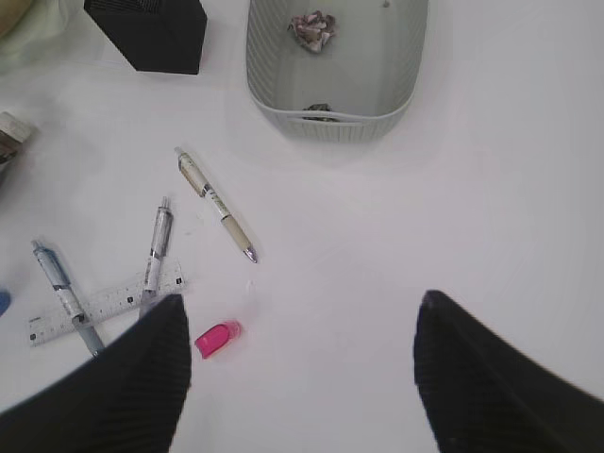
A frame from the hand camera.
1. Which way is the pink sharpener near column 221, row 334 from the gripper, left or right?
Left.
2. wrist view, fingers at the pink sharpener near column 221, row 334, up or down?
Down.
3. How far does the hand have to reach forward to get level with the pink sharpener near column 221, row 334? I need it in centimeters.
23.0 cm.
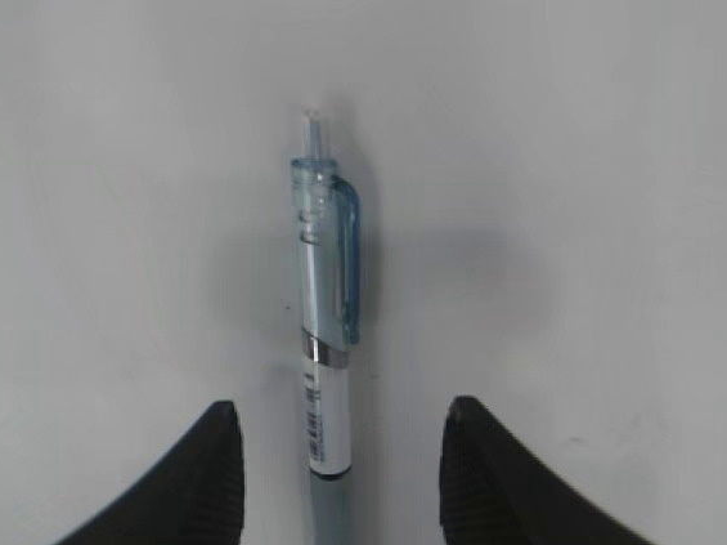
4. wrist view, fingers at the pen near column 326, row 202, up or down?
Up.
5. How far does the hand have to reach forward to get level with the pen near column 326, row 202? I need it in centimeters.
4.2 cm.
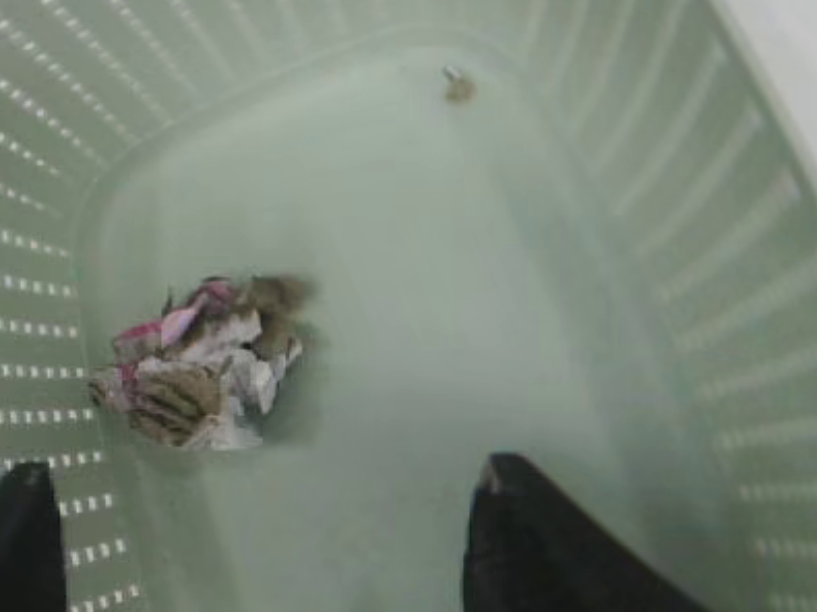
6. wrist view, fingers at the basket near column 408, row 65, up or down?
Up.
7. How far does the hand have to reach forward to get level with the basket near column 408, row 65? I need it in centimeters.
14.6 cm.
